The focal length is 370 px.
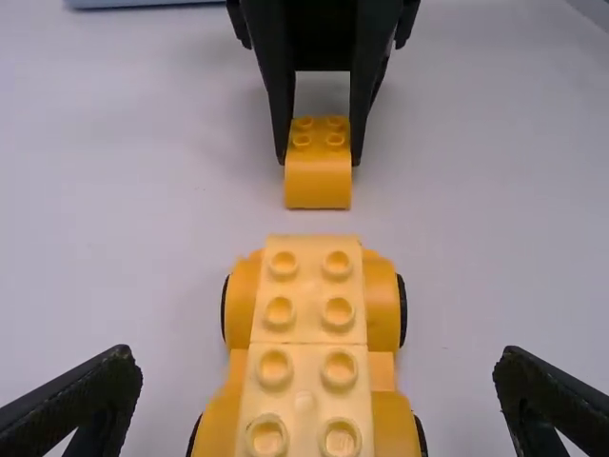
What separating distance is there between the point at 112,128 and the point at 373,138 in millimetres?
169

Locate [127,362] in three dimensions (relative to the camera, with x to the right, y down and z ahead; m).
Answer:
(-0.045, 0.031, 0.089)

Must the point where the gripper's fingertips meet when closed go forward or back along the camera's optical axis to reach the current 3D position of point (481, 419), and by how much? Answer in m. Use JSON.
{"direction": "forward", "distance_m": 0.026}

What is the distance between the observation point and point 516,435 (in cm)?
8.6

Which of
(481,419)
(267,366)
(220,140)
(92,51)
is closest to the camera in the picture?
(267,366)

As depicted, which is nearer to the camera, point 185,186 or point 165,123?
point 185,186

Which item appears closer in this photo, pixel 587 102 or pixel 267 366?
pixel 267 366

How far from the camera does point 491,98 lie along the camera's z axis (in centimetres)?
25.4

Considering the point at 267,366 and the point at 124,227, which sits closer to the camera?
the point at 267,366

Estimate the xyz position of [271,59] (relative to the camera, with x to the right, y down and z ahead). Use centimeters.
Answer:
(-1.9, -7.9, 16.9)

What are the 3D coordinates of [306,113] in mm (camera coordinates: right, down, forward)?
(-4, -78, 246)

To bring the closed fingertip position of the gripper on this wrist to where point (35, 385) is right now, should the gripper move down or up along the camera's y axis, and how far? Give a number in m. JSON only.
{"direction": "down", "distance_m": 0.020}

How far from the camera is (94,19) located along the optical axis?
1.224ft

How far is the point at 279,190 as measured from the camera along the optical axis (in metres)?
0.196

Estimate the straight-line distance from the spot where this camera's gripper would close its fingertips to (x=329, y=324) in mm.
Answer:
12

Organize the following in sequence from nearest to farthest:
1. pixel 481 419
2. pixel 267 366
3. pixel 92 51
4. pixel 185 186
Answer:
1. pixel 267 366
2. pixel 481 419
3. pixel 185 186
4. pixel 92 51

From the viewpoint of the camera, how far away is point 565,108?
244 millimetres

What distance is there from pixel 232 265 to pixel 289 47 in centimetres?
11.3

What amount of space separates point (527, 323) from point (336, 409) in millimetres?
97

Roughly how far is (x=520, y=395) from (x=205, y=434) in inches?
2.95

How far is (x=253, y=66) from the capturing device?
29.4cm

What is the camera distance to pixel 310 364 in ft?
0.309

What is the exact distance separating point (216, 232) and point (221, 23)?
273 mm

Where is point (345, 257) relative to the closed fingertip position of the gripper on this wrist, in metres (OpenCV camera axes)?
(0.010, -0.027, 0.020)

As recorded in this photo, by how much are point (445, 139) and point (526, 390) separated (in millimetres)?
172

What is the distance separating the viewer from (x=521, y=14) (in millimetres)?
352

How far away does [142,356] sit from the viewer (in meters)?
0.137
